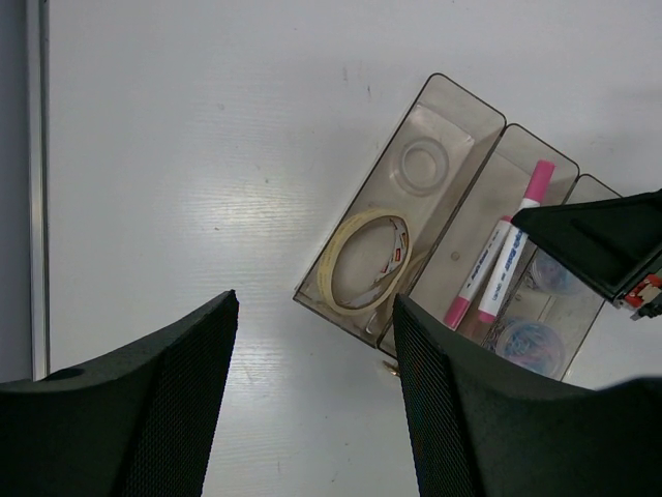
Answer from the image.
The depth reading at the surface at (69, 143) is 36.7 cm.
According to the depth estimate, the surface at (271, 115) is 38.3 cm from the camera.
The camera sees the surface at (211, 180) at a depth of 37.8 cm.
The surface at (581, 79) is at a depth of 41.0 cm.
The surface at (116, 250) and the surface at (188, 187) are 8.7 cm apart.
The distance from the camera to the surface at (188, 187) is 37.6 cm.
